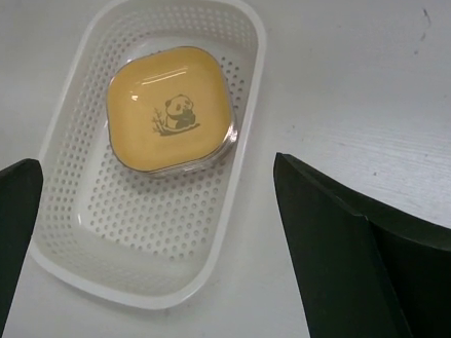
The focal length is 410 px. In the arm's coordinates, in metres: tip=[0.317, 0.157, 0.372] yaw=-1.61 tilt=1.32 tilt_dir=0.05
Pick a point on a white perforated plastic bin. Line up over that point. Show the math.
White perforated plastic bin: at (134, 238)
Going straight down, the gripper lands at: (269, 253)
Gap right in the image ≈ -0.162 m
Gap up in the image ≈ 0.023 m
Image right, in the arm's axes = (cos(yaw), sin(yaw)) = (cos(-1.61), sin(-1.61)) = (-0.039, -0.999)
Image up, in the arm's axes = (-sin(yaw), cos(yaw)) = (0.999, -0.039)
Move = gap right × image right + gap up × image up = -0.162 × (-0.039, -0.999) + 0.023 × (0.999, -0.039) = (0.029, 0.161) m
Goal = tip + move = (0.317, 0.157) + (0.029, 0.161) = (0.346, 0.318) m
Distance to move = √(0.029² + 0.161²) = 0.164 m
Lined up before moving (within 0.02 m)? 0.164 ≥ 0.02, so no
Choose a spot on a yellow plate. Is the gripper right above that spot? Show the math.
Yellow plate: at (171, 115)
Going straight down, the gripper lands at: (269, 253)
Gap right in the image ≈ -0.097 m
Gap up in the image ≈ 0.161 m
Image right, in the arm's axes = (cos(yaw), sin(yaw)) = (cos(-1.61), sin(-1.61)) = (-0.039, -0.999)
Image up, in the arm's axes = (-sin(yaw), cos(yaw)) = (0.999, -0.039)
Move = gap right × image right + gap up × image up = -0.097 × (-0.039, -0.999) + 0.161 × (0.999, -0.039) = (0.165, 0.091) m
Goal = tip + move = (0.317, 0.157) + (0.165, 0.091) = (0.482, 0.248) m
Distance to move = √(0.165² + 0.091²) = 0.188 m
Lined up (within 0.02 m)? 0.188 ≥ 0.02, so no
